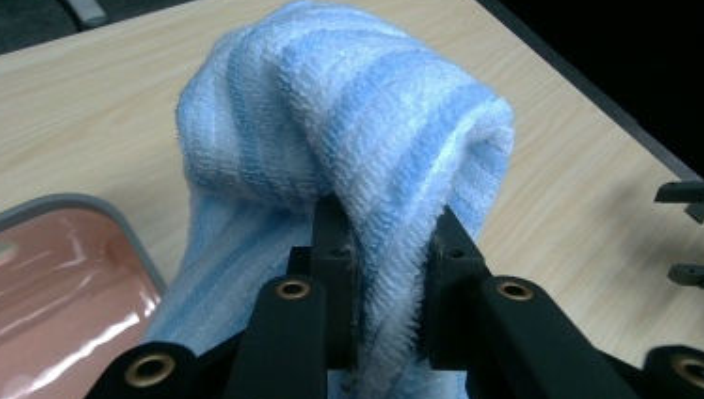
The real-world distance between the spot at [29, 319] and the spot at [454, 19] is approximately 55 cm.
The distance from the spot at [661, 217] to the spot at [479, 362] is 48 cm.
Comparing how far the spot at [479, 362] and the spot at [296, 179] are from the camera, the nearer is the spot at [479, 362].
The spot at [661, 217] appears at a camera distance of 44 cm.
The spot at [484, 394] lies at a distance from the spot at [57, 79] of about 43 cm.
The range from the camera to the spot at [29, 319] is 27 cm.
